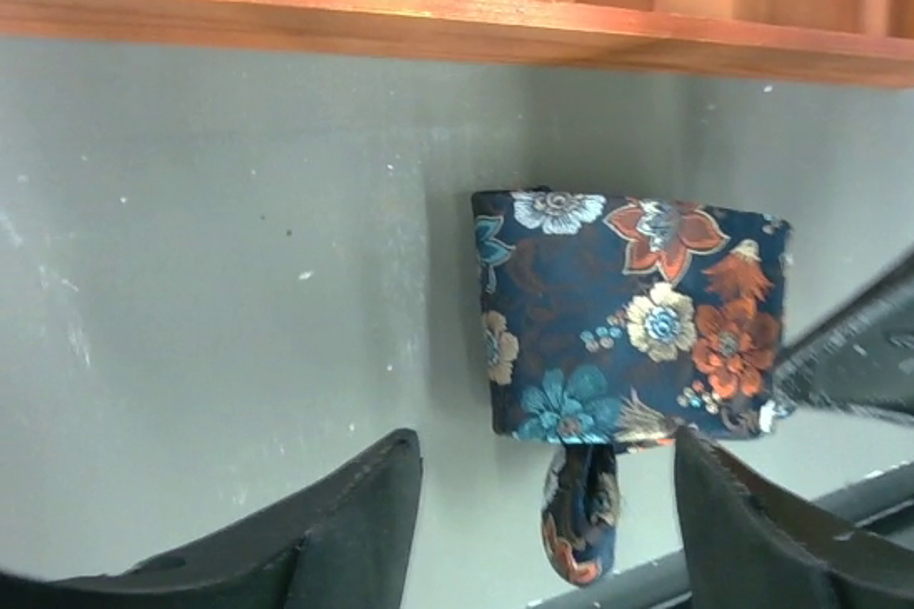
Seen from the wrist camera, the long navy floral-print necktie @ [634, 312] is offset from the fingertips by 2.6 cm right.
The fingertips would draw even with the long navy floral-print necktie after a forward move of 5.1 cm.
